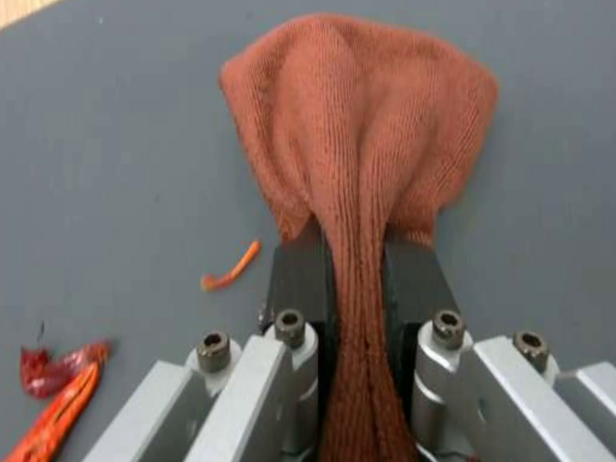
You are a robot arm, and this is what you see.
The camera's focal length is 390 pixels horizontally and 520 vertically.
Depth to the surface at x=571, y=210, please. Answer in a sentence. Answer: It's 5.9 inches away.
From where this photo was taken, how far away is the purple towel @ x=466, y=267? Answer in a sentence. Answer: I don't see any purple towel in this image.
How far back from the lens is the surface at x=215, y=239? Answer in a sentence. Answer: The camera is 6.5 inches from the surface at x=215, y=239.
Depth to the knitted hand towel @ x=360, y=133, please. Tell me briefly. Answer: Estimated at 5.3 inches.
